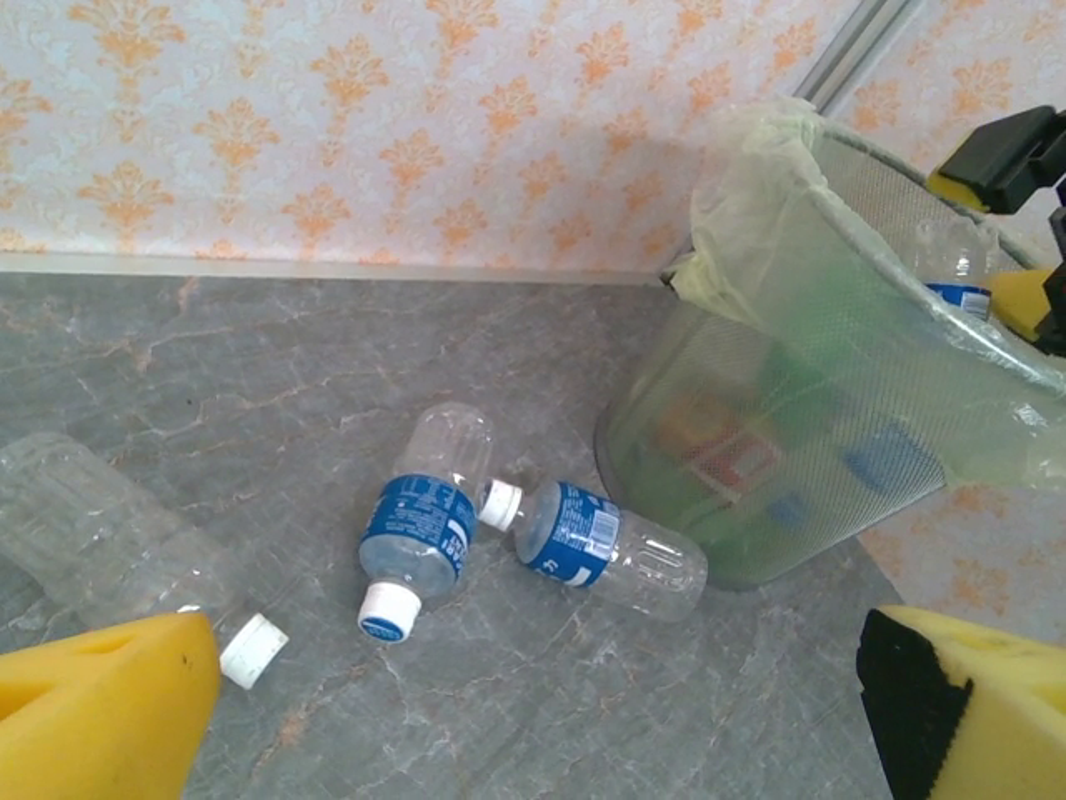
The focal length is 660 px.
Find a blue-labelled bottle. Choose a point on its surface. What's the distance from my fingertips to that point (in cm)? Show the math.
Where the fingertips would meet: pixel (533, 644), depth ≈ 9.4 cm
Blue-labelled bottle: pixel (575, 537), depth ≈ 42.5 cm
Forward = object depth − fingertip depth = 42.5 − 9.4 = 33.1 cm
Right of the fingertips ≈ 3.2 cm
Down from the fingertips ≈ 5.3 cm
Straight-line distance = √(forward² + right² + down²) = √(33.1² + 3.2² + 5.3²) = 33.7 cm
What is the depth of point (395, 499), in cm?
38.7
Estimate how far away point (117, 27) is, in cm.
39.6
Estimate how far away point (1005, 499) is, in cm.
60.8
